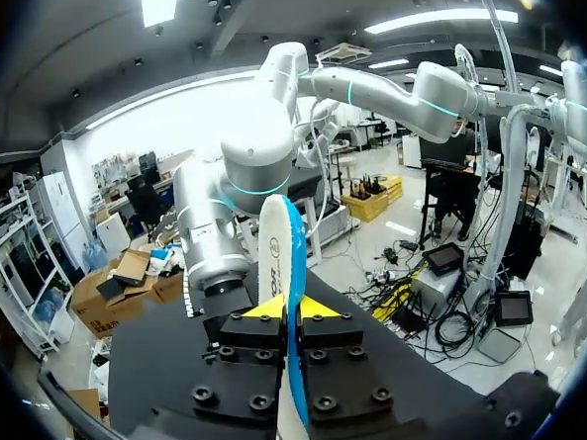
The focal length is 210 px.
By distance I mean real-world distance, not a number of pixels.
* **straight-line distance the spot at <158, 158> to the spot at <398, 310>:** 4.6 m.
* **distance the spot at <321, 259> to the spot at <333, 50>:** 4.4 m.
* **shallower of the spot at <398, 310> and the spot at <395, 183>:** The spot at <398, 310>.
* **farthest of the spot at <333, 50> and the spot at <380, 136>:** The spot at <380, 136>.
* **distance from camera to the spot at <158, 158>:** 3.6 m.
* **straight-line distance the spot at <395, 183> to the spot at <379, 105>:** 2.3 m.
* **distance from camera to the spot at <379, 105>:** 0.4 m.
